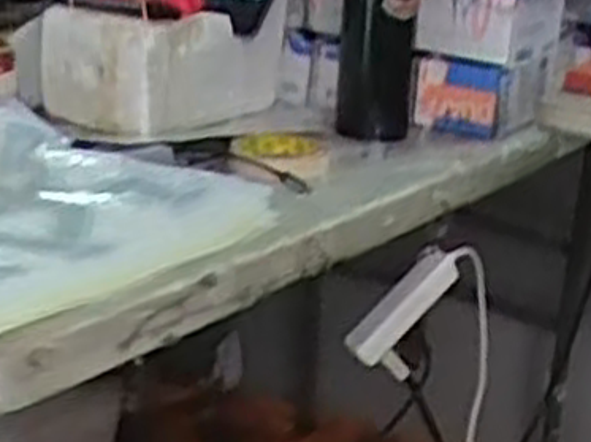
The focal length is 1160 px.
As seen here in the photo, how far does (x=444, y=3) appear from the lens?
120.8 centimetres

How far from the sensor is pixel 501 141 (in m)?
1.21

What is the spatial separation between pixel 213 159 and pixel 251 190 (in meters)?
0.12

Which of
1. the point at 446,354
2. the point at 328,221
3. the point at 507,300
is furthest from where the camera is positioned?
the point at 507,300

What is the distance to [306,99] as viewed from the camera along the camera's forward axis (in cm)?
133.7

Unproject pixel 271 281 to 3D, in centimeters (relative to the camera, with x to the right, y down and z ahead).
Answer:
(-1.8, 4.5, 87.0)

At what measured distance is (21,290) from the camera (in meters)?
0.74

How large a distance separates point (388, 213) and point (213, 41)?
0.30m

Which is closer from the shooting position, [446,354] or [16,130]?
[16,130]

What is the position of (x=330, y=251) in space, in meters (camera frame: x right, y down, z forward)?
(0.028, 0.024, 0.930)

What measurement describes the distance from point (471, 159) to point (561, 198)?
61.3 cm

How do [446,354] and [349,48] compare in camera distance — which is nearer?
[349,48]

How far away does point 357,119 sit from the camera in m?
1.20

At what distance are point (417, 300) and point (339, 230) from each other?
0.555 ft

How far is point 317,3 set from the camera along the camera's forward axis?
4.317 feet

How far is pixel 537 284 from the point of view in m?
1.79

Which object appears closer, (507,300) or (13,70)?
(13,70)

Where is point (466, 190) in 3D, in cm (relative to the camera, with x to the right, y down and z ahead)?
(16.9, -3.0, 113.4)

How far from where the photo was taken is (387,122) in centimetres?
121.0

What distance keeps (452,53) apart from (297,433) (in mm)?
991

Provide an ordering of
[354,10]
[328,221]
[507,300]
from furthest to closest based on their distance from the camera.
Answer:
[507,300] > [354,10] > [328,221]

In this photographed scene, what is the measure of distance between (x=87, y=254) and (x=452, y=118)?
0.55m

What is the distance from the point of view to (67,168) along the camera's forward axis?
960mm
